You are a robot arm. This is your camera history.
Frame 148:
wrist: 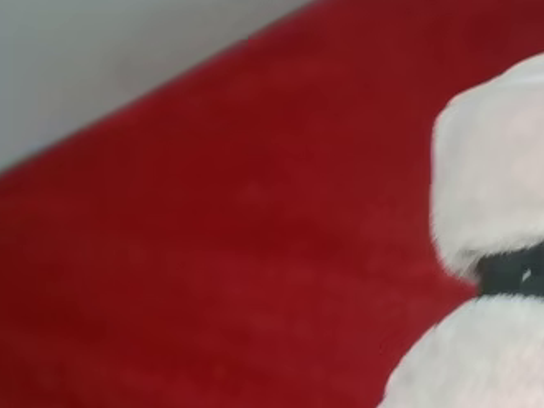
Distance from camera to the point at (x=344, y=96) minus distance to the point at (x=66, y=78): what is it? -0.063 meters
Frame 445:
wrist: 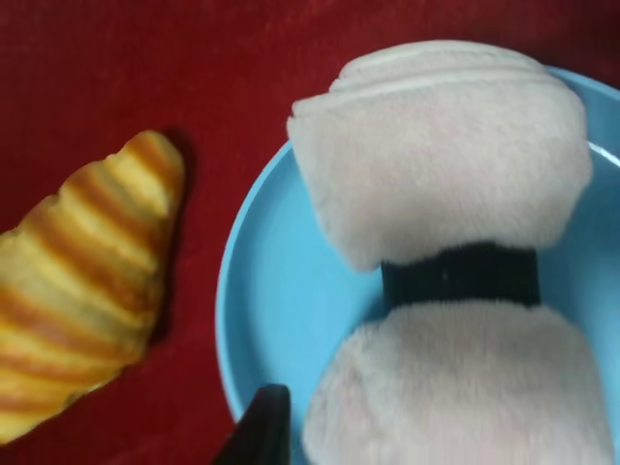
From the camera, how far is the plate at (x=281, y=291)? 0.235 meters
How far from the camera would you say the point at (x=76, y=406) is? 0.249 meters
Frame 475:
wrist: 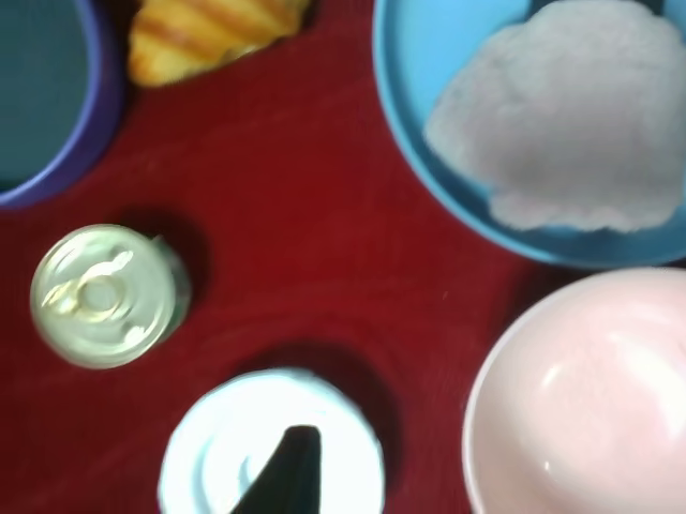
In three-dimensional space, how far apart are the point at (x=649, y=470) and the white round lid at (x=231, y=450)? 0.192 meters
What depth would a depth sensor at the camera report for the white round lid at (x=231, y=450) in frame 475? 0.307 meters
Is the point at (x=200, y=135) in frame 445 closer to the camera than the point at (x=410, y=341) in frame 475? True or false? True
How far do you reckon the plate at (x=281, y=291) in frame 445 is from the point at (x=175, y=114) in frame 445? 0.097 meters
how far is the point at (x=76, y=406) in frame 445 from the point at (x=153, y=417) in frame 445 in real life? 0.034 meters
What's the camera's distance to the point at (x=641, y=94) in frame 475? 0.283 meters
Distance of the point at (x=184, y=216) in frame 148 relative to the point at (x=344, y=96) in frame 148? 0.082 meters
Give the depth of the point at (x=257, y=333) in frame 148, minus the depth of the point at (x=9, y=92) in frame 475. 0.061 meters
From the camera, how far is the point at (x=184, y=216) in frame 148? 0.410 meters
